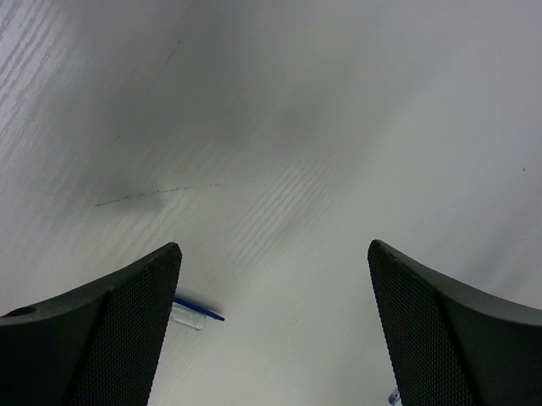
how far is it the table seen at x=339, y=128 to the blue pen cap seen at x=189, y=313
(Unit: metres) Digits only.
0.144
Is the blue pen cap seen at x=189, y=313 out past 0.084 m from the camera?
yes
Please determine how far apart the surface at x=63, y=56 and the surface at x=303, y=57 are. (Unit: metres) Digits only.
0.104
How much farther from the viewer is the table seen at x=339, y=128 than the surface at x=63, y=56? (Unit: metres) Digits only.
0.069
